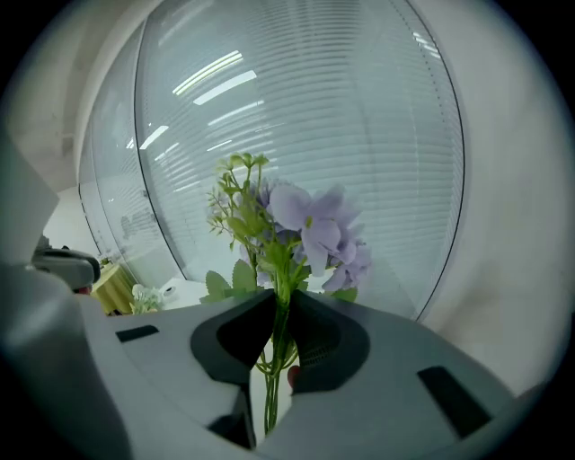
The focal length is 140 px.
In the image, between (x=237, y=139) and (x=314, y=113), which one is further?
(x=237, y=139)

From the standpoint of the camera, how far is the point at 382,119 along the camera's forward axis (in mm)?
211

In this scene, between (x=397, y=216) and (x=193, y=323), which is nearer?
(x=193, y=323)

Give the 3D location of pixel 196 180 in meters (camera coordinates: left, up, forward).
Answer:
(0.277, 0.141, 0.363)

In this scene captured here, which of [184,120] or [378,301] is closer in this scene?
[184,120]

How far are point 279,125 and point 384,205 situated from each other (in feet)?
1.001

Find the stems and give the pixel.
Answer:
(274,359)

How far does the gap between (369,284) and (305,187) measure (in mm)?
356

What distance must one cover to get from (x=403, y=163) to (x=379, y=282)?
345 mm

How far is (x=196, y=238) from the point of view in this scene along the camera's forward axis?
1.496 ft

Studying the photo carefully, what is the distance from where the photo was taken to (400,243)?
0.998 ft

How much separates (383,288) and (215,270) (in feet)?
2.031

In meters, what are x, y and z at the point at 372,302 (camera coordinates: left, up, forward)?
(-0.304, -0.269, 0.394)

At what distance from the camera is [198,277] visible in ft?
1.802

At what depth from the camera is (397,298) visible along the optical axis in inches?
14.48

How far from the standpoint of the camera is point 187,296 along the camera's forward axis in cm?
45.0

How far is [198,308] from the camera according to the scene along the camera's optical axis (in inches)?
2.37

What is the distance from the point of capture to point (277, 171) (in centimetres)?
30.7
